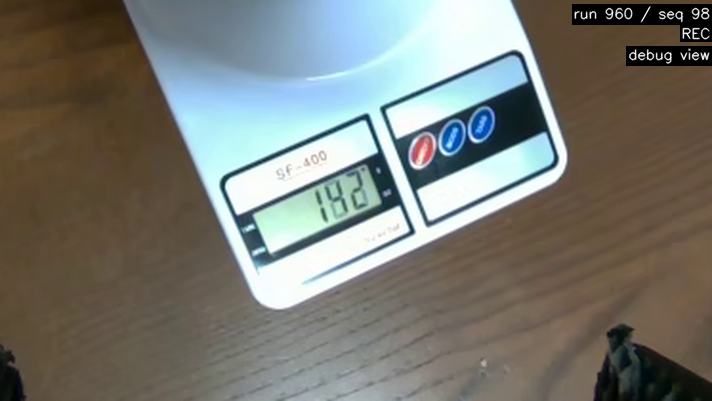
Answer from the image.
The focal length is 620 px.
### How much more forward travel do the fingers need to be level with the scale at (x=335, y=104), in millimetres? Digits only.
170

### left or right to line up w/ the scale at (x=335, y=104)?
right

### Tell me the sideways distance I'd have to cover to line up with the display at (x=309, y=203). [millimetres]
right: 1

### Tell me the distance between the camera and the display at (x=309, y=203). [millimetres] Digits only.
257

